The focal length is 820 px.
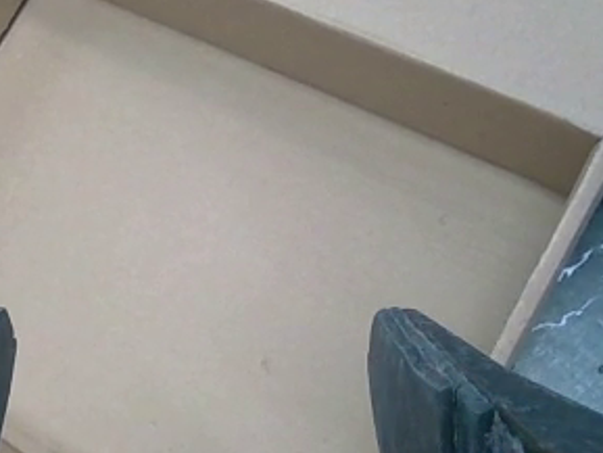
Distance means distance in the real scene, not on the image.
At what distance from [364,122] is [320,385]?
9.8 cm

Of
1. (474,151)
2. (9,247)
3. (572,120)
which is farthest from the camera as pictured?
(9,247)

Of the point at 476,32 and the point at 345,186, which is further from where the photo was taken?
the point at 345,186

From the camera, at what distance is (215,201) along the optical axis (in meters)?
0.315

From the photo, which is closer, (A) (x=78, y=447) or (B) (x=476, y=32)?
(B) (x=476, y=32)

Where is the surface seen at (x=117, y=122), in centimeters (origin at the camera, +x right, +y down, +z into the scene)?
(-7.6, -4.3, 33.4)

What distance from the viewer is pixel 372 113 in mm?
311

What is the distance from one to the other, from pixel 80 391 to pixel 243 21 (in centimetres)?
15.1

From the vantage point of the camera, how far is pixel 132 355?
0.306 m

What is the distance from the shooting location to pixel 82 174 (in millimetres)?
332

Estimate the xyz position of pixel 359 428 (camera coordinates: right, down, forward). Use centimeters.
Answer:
(1.9, 6.9, 28.2)

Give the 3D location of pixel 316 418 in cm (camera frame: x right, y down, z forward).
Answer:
(0.5, 6.7, 28.6)

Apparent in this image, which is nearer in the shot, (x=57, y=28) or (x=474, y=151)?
(x=474, y=151)

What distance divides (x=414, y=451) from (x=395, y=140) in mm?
195

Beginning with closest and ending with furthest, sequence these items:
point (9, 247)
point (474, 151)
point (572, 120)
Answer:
point (572, 120), point (474, 151), point (9, 247)

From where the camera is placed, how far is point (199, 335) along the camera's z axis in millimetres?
303

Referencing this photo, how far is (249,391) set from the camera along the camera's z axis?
294mm

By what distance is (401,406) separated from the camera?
13.0 centimetres

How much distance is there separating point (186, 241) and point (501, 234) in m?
0.115

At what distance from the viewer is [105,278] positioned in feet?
1.041

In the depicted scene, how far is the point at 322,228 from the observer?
0.995 ft

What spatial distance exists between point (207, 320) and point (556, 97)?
144mm

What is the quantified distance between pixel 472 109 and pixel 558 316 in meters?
0.076
